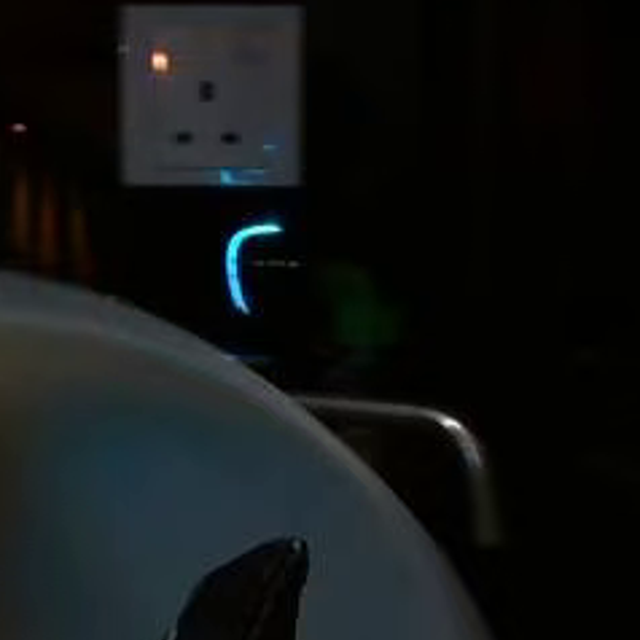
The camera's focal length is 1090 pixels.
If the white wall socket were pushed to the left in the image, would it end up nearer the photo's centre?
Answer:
no
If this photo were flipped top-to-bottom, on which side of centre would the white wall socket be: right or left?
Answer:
left
